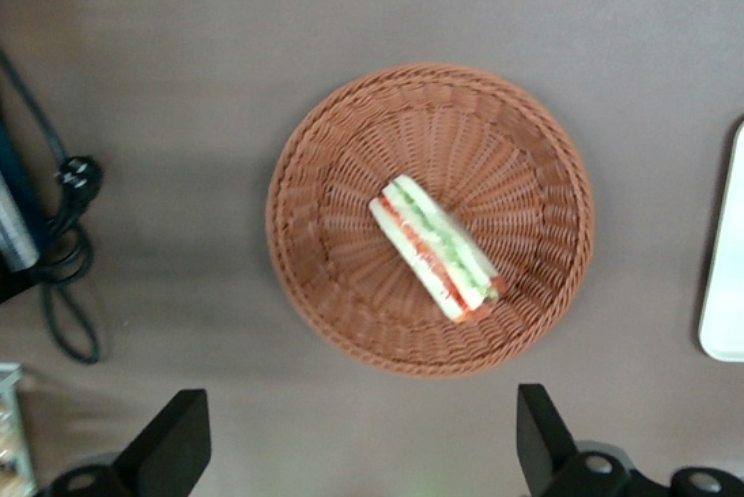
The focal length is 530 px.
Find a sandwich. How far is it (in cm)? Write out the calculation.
Position in the image: (434, 245)
Edges: (411, 268), (463, 228)
Size in the image = √((463 - 411)² + (268 - 228)²) = 66 px
Physical size ≈ 5.5 cm
Depth = focal length · physical size / size in the image = 530 · 5.5 / 66 = 44.2 cm
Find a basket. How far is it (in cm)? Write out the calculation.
Position in the image: (318, 279)
Edges: (267, 219), (593, 219)
Size in the image = 593 - 267 = 326 px
Physical size ≈ 29.1 cm
Depth = focal length · physical size / size in the image = 530 · 29.1 / 326 = 47.3 cm
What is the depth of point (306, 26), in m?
0.479
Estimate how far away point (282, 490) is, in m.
0.629
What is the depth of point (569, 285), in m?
0.486
